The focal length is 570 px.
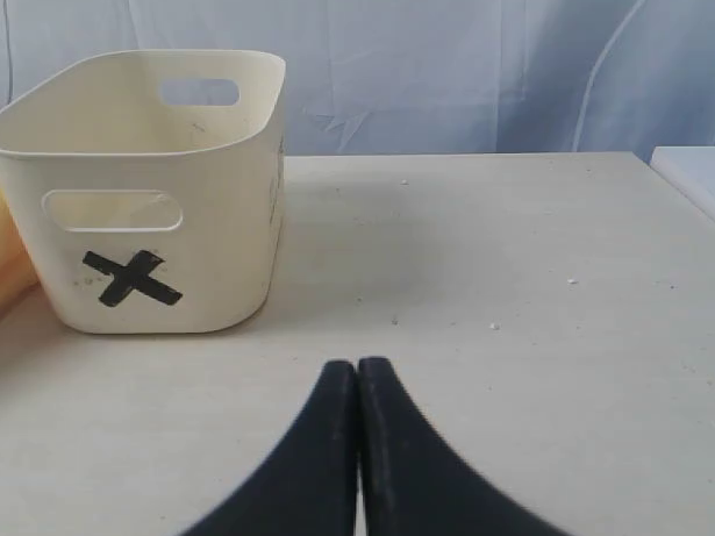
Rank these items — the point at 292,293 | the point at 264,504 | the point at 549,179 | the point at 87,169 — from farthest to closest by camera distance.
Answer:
the point at 549,179 > the point at 292,293 > the point at 87,169 > the point at 264,504

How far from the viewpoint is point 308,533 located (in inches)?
2.48

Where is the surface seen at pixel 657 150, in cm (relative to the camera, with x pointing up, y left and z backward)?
(13.9, -35.4, -68.2)

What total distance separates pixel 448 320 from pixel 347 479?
36.3cm

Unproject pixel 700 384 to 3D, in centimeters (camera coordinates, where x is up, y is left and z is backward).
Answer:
(-7.6, -22.6, -38.7)

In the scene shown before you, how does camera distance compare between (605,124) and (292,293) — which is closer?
(292,293)

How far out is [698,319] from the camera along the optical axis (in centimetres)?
44.3

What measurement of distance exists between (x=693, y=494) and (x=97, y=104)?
20.54 inches

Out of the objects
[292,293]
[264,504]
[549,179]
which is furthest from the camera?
[549,179]

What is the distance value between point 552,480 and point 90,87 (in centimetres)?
46.5

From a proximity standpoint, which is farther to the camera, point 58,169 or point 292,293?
point 292,293

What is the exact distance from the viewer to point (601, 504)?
12.34 inches

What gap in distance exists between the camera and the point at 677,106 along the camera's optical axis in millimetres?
772

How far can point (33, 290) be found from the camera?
1.512ft

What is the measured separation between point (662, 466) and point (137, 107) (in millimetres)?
507

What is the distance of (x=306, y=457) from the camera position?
0.267 ft

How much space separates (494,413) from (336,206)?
0.953ft

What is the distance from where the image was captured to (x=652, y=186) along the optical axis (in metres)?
0.63

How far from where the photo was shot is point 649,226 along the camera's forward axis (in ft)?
1.84

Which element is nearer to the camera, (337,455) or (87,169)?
(337,455)

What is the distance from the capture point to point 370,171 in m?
0.66

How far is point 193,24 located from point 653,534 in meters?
0.73

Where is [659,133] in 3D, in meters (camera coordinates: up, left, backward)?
(0.186, -0.416, -0.795)
